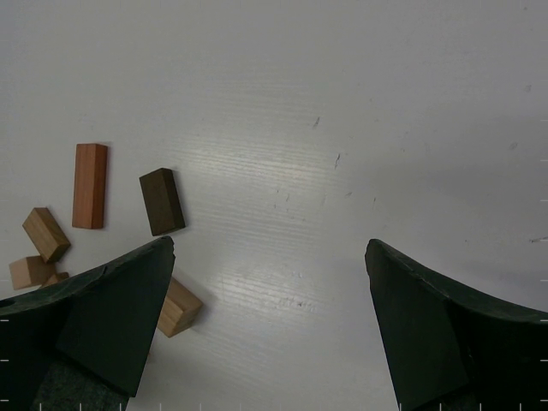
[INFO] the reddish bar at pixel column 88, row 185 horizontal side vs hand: Left.
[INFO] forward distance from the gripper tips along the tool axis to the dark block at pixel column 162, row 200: 0.121 metres.
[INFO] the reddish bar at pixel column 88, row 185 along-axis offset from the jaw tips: 0.154 metres.
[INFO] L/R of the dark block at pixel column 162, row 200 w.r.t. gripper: Left.
